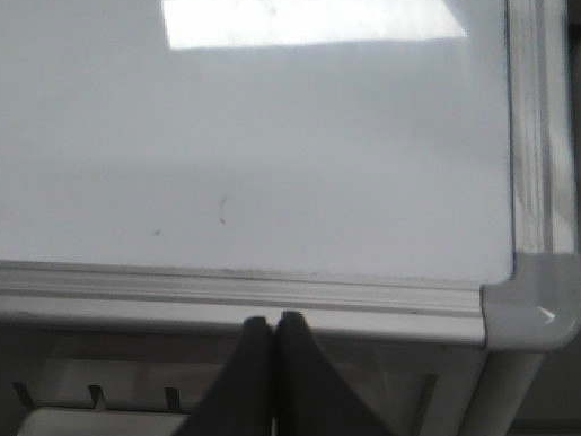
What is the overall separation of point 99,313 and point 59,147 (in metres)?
0.058

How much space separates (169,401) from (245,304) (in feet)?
0.510

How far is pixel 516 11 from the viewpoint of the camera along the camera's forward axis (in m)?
0.188

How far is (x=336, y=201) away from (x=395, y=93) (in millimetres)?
42

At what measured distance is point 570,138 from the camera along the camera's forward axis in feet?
0.594

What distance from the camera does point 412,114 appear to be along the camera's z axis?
0.610ft

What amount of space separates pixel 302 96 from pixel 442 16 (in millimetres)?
55

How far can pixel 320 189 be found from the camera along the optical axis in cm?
18.3

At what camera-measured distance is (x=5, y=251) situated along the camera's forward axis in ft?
0.593

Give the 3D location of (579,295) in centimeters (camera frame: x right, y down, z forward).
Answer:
(8.7, 2.3, 17.1)

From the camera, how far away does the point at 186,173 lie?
184mm

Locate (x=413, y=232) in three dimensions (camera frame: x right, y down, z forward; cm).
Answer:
(4.0, 0.5, 18.1)

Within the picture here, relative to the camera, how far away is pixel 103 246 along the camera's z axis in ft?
0.593

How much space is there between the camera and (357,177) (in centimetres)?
18.3

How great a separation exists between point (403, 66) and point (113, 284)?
121mm

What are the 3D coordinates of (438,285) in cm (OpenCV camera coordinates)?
(4.6, 2.1, 17.6)

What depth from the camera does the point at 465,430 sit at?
0.282 metres

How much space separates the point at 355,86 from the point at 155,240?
0.278ft
